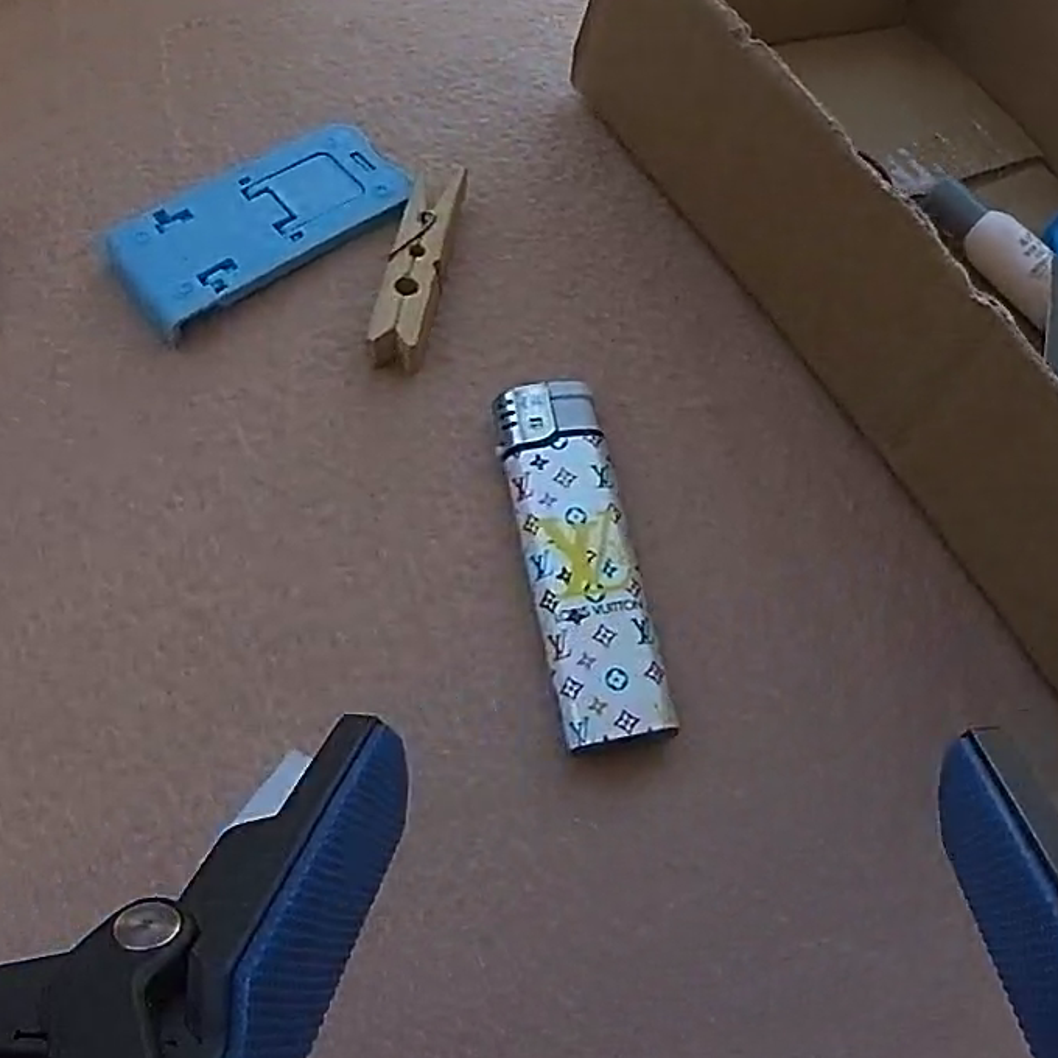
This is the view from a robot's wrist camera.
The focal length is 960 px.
Of the cardboard box seen at <887, 30> and the lighter seen at <576, 550>, the one in front from the camera's view is the lighter.
In reality, the lighter seen at <576, 550> is 21 mm wide.
The straight-line distance between the cardboard box seen at <887, 30> and the lighter seen at <576, 550> is 256 mm.
